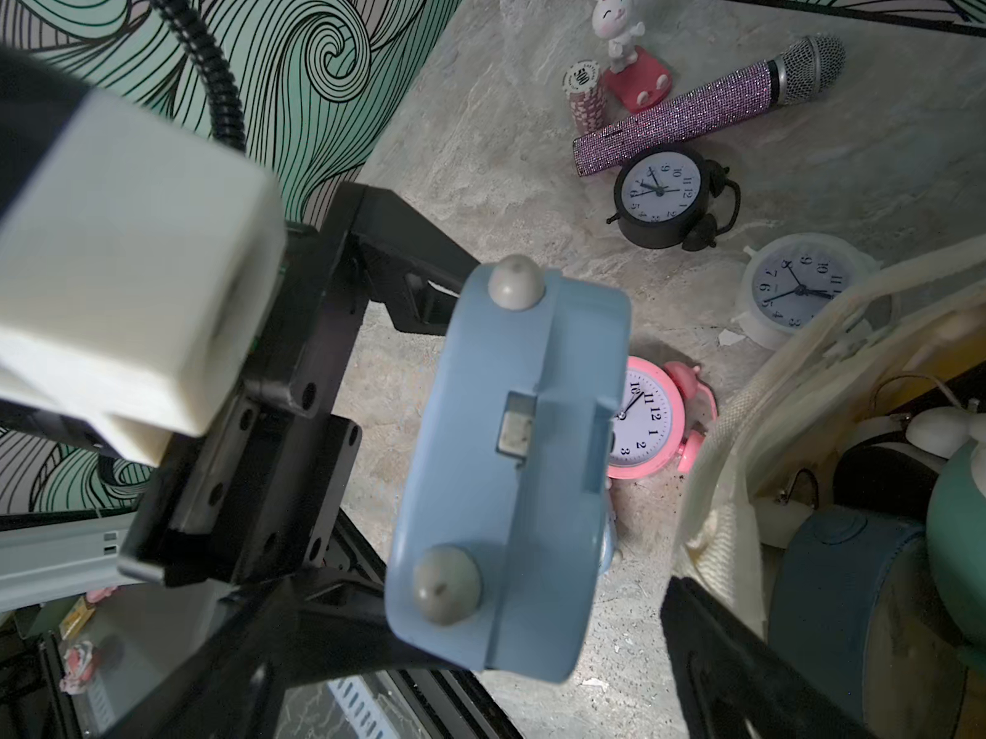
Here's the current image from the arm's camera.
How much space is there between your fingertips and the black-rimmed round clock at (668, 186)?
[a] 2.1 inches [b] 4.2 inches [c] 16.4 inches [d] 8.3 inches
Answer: c
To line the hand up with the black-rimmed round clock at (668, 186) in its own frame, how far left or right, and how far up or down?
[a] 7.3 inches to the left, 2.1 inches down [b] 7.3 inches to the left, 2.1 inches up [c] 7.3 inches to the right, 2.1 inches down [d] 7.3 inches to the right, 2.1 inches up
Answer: d
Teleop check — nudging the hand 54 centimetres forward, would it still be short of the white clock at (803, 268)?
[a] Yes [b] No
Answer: b
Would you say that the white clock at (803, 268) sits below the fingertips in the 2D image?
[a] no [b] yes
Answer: a
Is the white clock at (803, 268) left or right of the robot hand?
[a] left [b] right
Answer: b
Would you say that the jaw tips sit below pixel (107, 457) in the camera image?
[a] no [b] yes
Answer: b
